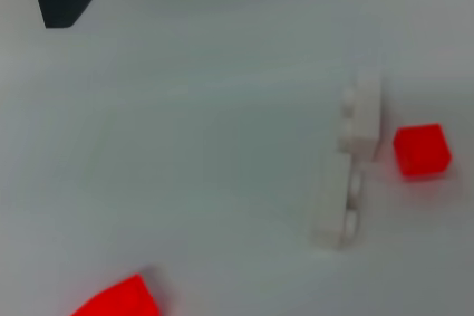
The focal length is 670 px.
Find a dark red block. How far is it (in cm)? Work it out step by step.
Position in the image: (423, 150)
Endpoints: (417, 126), (427, 176)
Size in the image = √((427 − 417)² + (176 − 126)²) = 51 px
Physical size ≈ 1.9 cm
Depth = focal length × physical size ÷ size in the image = 670 × 1.9 ÷ 51 = 25.0 cm
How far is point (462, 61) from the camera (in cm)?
27.6
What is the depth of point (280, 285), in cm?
22.9
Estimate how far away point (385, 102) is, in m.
0.27
